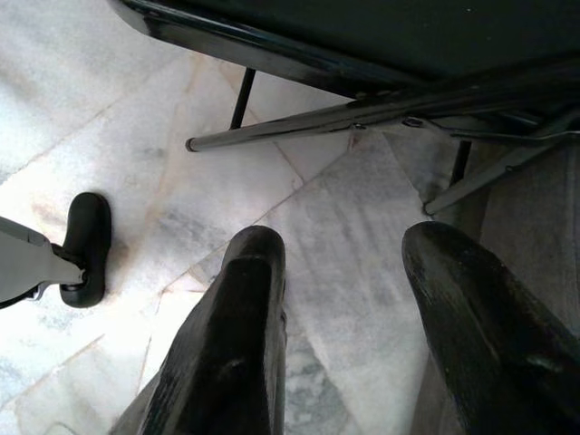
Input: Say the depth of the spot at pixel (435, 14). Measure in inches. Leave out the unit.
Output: 8.9
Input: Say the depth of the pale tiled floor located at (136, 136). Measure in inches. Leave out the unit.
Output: 24.6
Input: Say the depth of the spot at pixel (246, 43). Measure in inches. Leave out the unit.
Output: 9.2
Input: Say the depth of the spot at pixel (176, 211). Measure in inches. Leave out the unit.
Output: 24.9
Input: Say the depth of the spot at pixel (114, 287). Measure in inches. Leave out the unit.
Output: 24.8
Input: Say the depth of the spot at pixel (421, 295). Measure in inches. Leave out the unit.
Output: 3.7
